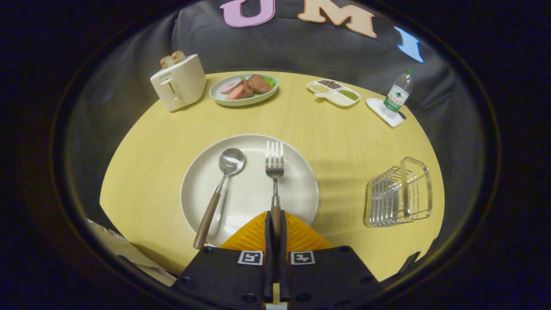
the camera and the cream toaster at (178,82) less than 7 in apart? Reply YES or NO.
NO
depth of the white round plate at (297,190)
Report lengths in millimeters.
Roughly 220 mm
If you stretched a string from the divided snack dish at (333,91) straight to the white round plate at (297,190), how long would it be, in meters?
Roughly 0.376 m
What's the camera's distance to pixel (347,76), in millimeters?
Roughly 471 mm
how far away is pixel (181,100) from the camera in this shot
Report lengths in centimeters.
Roughly 31.7 cm
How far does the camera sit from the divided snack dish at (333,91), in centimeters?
Roughly 37.8 cm
